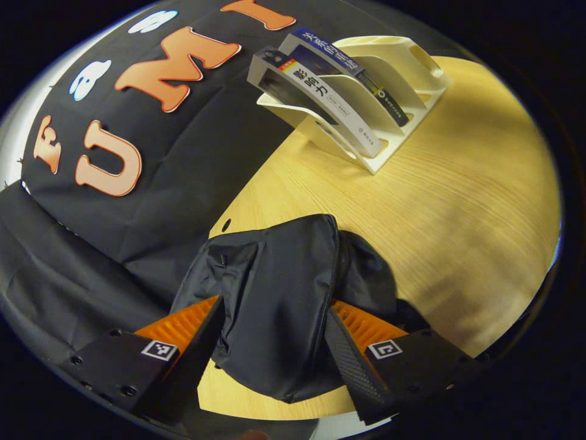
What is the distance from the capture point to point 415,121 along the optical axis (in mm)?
227

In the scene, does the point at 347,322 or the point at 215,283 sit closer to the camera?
the point at 347,322

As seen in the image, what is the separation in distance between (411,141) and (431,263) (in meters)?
0.195

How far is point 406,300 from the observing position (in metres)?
0.143

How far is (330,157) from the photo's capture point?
0.361 meters

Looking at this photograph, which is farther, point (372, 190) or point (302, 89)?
point (372, 190)

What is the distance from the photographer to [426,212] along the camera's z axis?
17.4 cm

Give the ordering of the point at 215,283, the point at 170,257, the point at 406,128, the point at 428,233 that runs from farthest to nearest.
the point at 170,257
the point at 215,283
the point at 406,128
the point at 428,233

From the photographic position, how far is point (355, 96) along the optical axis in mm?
214

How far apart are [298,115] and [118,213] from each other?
75.0 cm

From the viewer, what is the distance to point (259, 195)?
541 mm

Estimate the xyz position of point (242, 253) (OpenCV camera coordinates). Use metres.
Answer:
(-0.087, 0.066, 0.327)

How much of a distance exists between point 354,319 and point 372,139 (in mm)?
266

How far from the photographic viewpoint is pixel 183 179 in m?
0.581

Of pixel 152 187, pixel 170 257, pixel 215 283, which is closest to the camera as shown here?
pixel 215 283

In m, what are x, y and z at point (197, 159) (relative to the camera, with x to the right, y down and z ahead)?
(-0.309, -0.230, 0.562)

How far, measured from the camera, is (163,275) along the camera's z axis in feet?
2.432

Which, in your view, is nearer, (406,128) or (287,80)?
(287,80)

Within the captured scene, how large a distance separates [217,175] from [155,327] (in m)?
0.636

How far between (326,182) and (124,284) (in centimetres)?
94.8

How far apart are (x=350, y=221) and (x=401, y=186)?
0.086 m

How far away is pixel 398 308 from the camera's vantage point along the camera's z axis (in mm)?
142

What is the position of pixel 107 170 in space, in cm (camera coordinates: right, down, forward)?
(-63.1, -20.5, 42.6)
